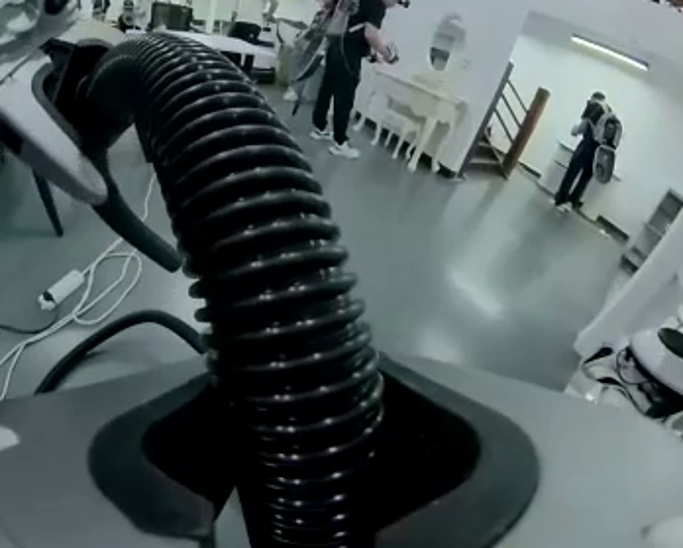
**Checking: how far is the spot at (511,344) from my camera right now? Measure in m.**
1.429

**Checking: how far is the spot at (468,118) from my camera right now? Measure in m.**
2.582

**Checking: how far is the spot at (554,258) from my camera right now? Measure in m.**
2.341

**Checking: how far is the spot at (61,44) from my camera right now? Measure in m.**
0.106

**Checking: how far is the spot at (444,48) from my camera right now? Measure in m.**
2.423

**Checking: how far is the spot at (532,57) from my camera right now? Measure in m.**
3.581

